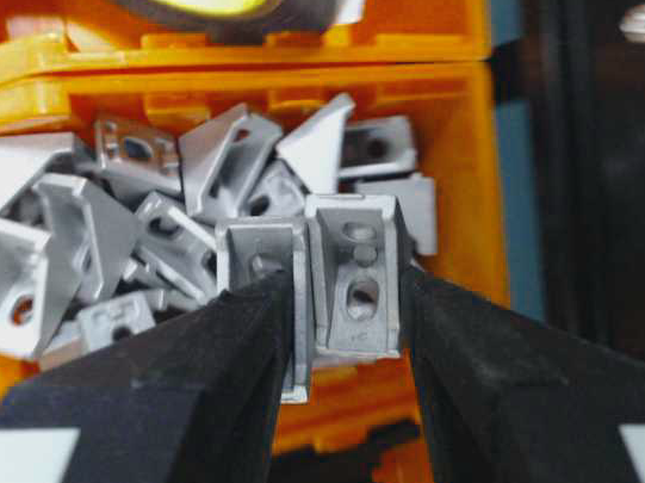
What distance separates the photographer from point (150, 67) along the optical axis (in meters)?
0.203

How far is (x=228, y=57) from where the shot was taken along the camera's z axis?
211 millimetres

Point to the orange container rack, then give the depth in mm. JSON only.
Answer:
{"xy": [457, 146], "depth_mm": 259}

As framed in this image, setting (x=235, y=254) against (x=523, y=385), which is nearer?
(x=523, y=385)

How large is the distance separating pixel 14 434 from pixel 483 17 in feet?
0.676

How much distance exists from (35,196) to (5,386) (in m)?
0.057

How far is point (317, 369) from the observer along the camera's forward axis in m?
0.245

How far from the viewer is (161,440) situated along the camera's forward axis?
8.1cm

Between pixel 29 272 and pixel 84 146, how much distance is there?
0.126ft

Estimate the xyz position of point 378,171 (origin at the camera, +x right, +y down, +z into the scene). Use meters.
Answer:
(0.019, -0.024, 0.264)

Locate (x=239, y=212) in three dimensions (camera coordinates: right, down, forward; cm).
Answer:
(-2.6, -0.9, 24.0)

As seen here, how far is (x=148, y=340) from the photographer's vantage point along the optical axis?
0.109 m

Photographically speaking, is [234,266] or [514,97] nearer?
[234,266]

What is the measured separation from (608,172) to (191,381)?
174 millimetres

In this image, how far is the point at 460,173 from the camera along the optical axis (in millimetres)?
259

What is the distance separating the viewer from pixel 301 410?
0.749 feet

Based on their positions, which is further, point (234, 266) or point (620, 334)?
point (620, 334)

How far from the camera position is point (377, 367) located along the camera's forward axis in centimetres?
24.9
